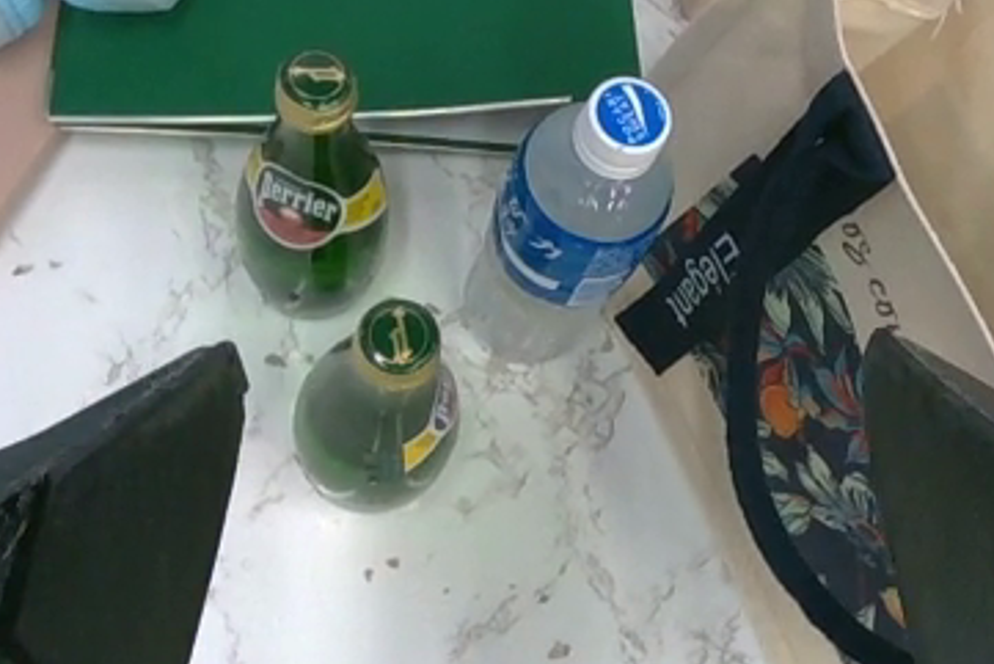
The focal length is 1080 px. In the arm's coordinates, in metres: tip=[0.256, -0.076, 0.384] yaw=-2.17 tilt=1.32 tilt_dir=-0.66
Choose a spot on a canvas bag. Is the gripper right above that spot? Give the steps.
Canvas bag: pixel (934, 141)
Going straight down, the gripper lands at: (381, 622)
Offset right in the picture ≈ 0.214 m
Offset up in the picture ≈ 0.185 m
Picture right, in the arm's axes = (cos(yaw), sin(yaw)) = (cos(-2.17), sin(-2.17)) = (-0.564, -0.826)
Picture up, in the arm's axes = (-sin(yaw), cos(yaw)) = (0.826, -0.564)
Move = offset right × picture right + offset up × picture up = 0.214 × (-0.564, -0.826) + 0.185 × (0.826, -0.564) = (0.032, -0.281) m
Target = tip + move = (0.256, -0.076) + (0.032, -0.281) = (0.288, -0.357) m
Distance to move = √(0.032² + (-0.281)²) = 0.283 m
Lined up (within 0.02 m)? 0.283 ≥ 0.02, so no
